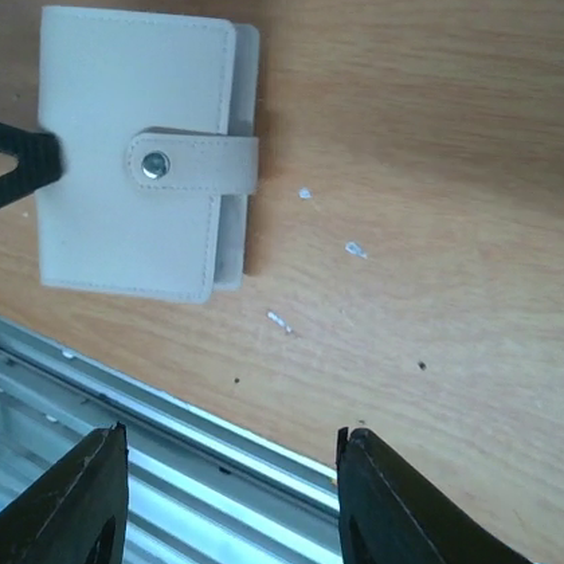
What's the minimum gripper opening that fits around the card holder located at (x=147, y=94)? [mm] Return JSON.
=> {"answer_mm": 74}
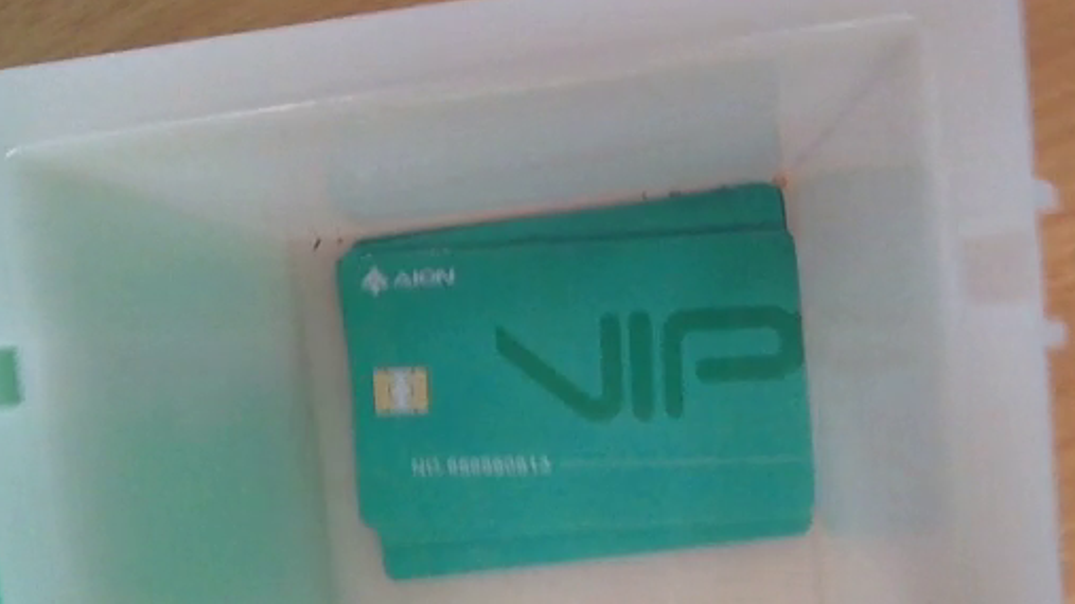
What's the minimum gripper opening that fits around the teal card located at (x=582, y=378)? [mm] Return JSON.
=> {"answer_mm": 88}
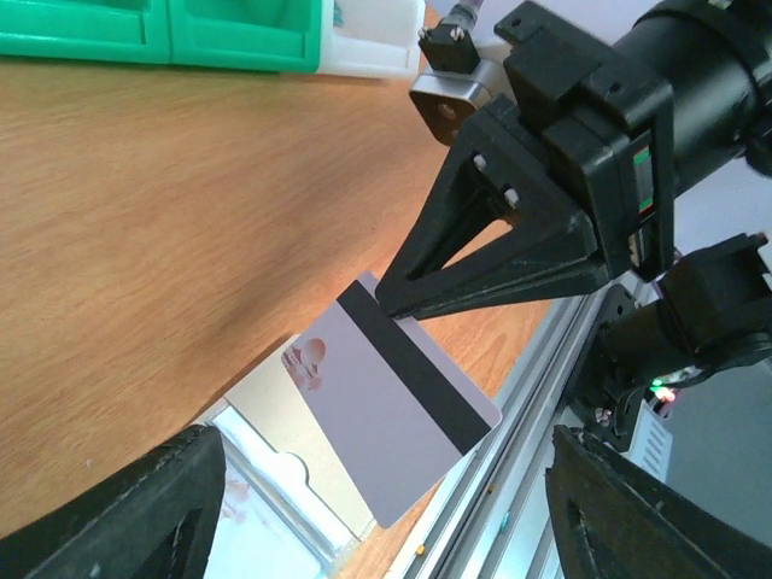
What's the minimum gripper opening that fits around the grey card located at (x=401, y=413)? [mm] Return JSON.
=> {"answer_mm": 54}
